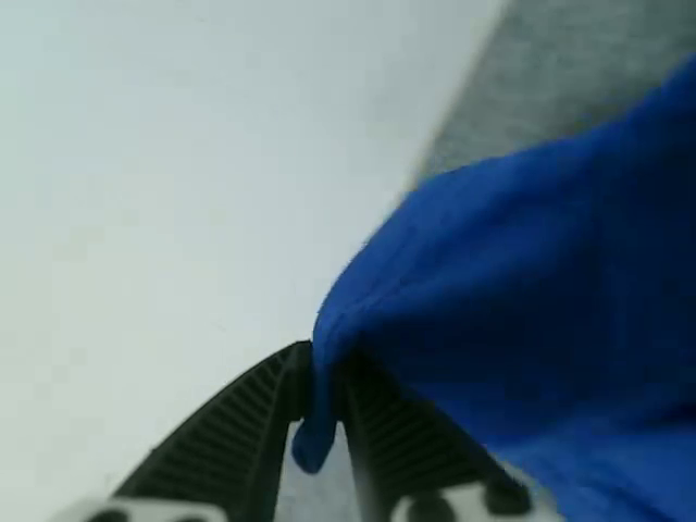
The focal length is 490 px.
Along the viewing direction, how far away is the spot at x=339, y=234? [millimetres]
348
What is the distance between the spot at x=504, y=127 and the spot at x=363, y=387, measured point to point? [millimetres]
223
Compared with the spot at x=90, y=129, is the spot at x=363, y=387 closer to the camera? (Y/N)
Y
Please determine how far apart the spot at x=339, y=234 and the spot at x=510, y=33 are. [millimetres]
164
